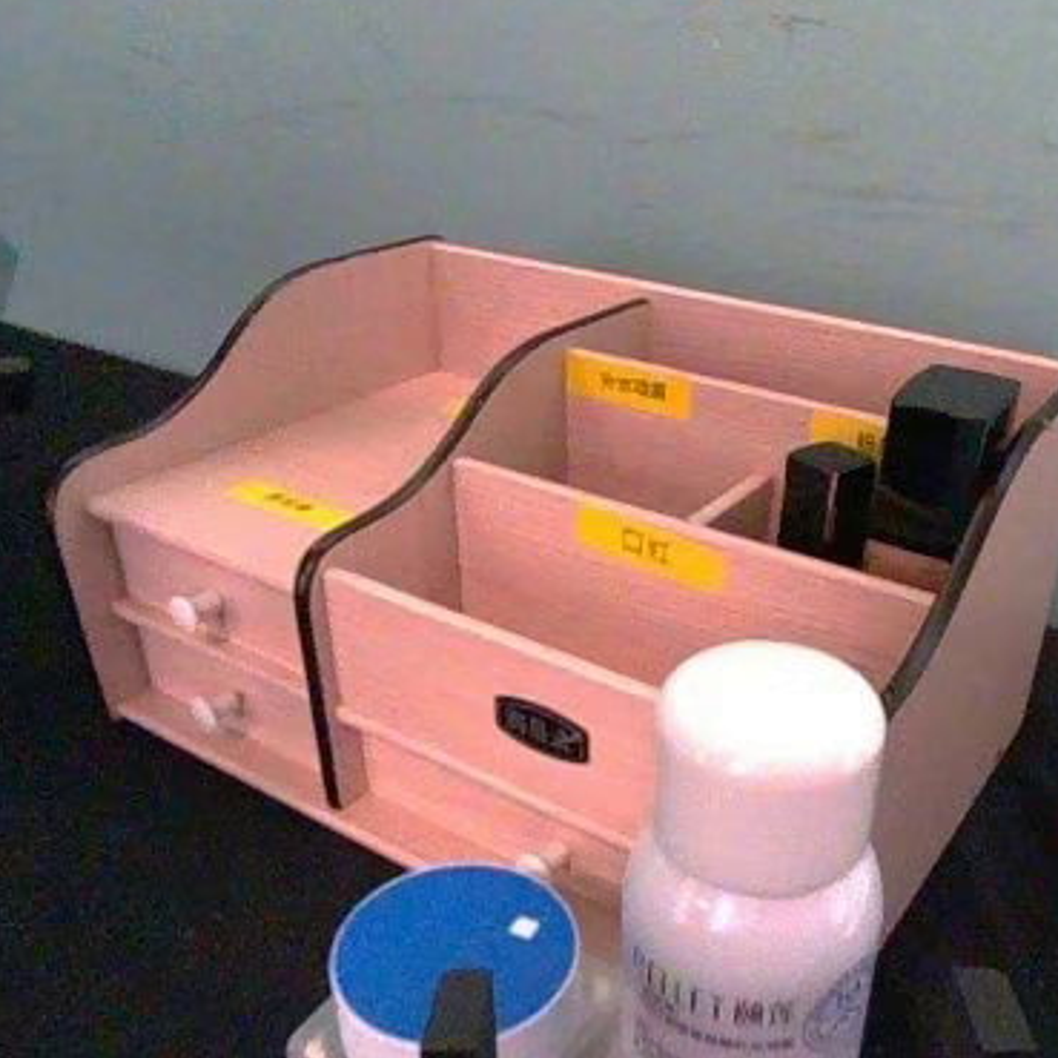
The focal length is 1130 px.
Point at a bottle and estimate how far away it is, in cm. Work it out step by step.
Position in the image: (749, 921)
Edge pixels: (622, 940), (875, 945)
Apparent size = √((875 − 622)² + (945 − 940)²) = 253 px
Physical size ≈ 4.0 cm
Depth = focal length × physical size ÷ apparent size = 1130 × 4.0 ÷ 253 = 17.9 cm
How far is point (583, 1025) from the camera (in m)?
0.252
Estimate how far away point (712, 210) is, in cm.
49.4
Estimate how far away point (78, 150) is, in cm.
69.2
